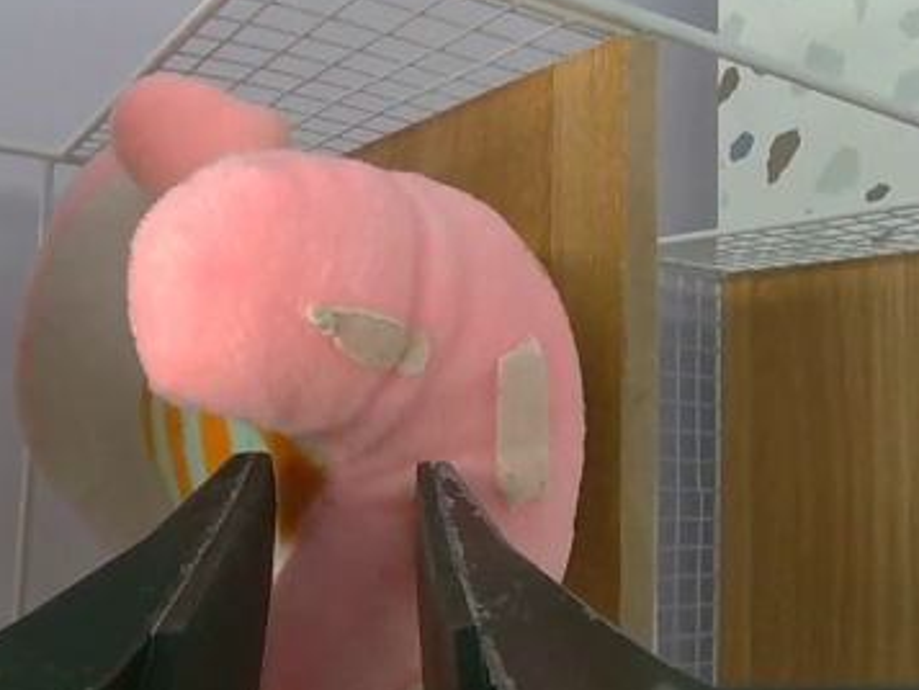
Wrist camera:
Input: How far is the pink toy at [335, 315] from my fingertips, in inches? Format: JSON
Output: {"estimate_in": 1.2}
